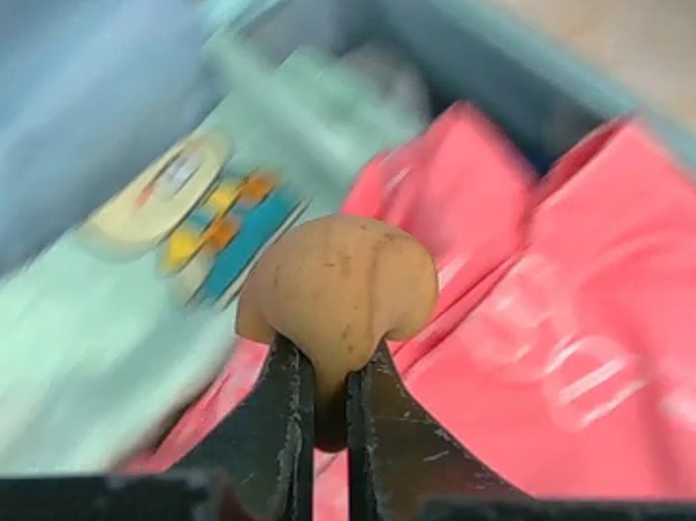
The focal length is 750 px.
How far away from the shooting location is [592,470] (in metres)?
0.239

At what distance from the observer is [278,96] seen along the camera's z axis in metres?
0.294

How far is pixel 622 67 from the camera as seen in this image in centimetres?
42.0

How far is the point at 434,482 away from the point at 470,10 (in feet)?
0.845

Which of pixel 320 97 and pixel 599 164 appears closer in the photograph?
pixel 599 164

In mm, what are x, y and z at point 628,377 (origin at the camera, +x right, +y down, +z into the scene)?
(93, 39, 248)

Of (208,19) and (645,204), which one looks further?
(208,19)

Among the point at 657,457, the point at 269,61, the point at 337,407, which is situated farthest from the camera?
the point at 269,61

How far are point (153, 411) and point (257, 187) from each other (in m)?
0.101

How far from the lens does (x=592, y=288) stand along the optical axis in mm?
258

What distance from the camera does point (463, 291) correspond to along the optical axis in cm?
24.9

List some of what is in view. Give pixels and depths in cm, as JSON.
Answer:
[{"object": "pink garment", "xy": [666, 347], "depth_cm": 24.3}]

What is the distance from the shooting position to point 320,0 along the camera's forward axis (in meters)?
0.337

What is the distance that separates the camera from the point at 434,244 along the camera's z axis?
0.806 ft

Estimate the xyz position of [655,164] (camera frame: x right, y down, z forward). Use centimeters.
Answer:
(10.3, -3.2, 25.0)

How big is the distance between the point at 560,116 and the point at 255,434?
24.2 cm

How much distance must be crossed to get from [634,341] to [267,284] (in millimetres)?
161

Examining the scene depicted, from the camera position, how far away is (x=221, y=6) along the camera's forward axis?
309 millimetres
